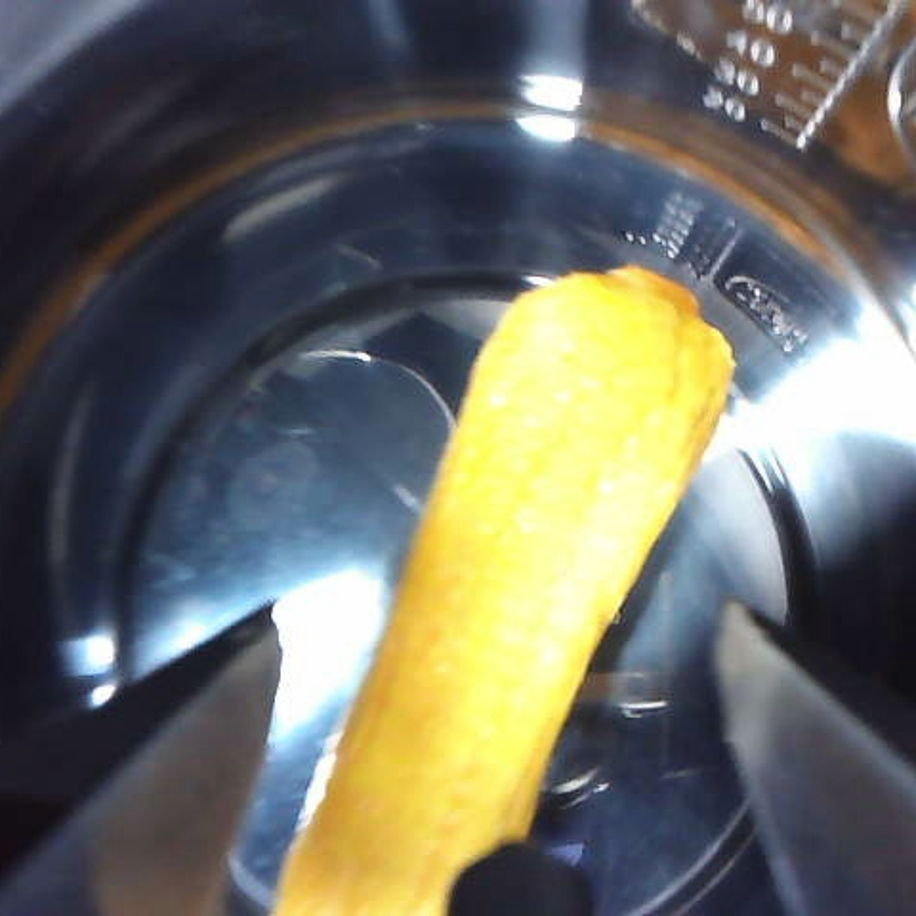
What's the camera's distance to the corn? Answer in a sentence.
Relative to the camera, the corn sits at a depth of 4.8in.
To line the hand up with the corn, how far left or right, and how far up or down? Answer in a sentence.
Aligning the claw with the corn in the gripper frame takes 0.1in to the right and 0.3in up.
